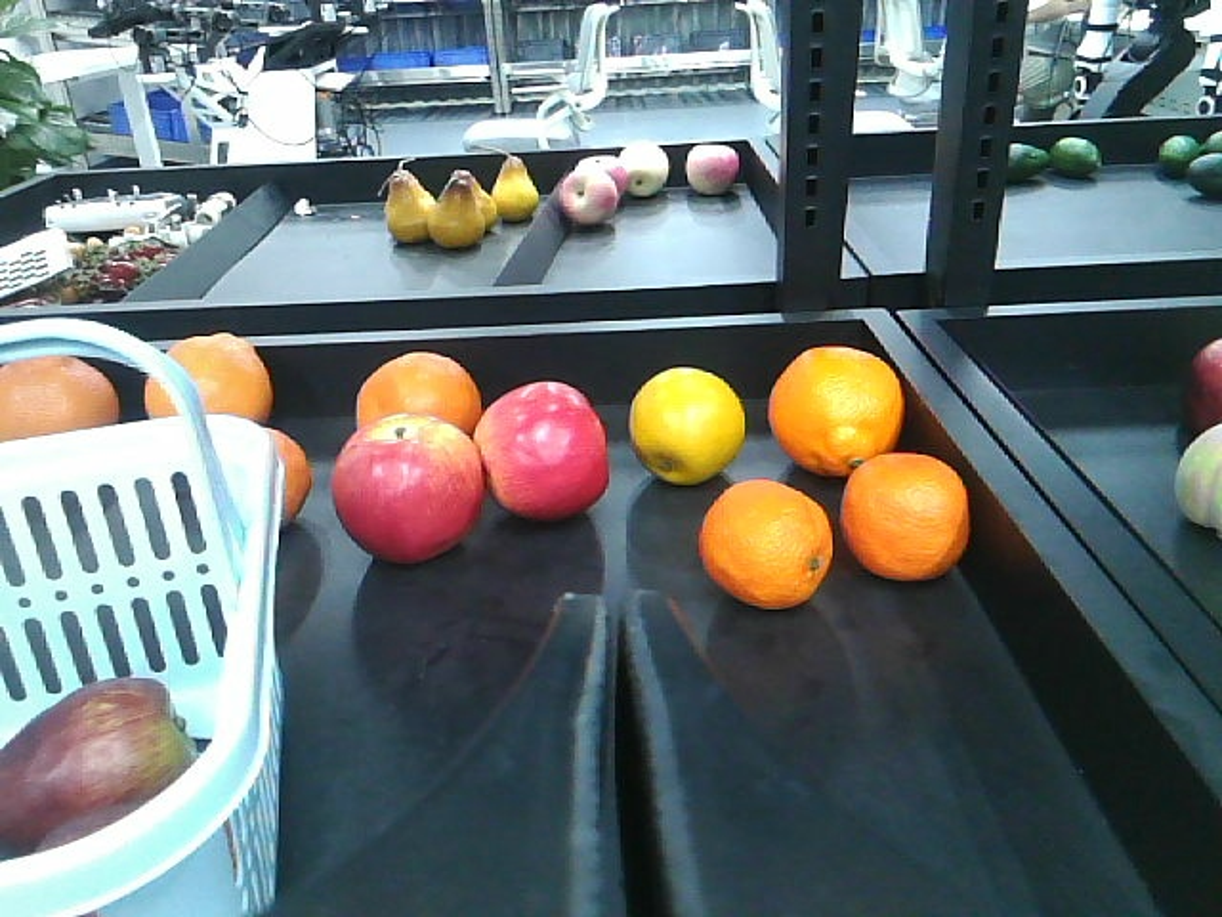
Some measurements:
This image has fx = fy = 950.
> Can the hand, opened 7 in, get around the lemon at (684, 419)?
Yes
> Any idea how wide the apple at (409, 469) is (inches)? A rough figure will do. Just the number.
4
> what is distance between the lemon at (684, 419) and the basket at (138, 545)
[inches] A rough figure will do. Just the number.
13
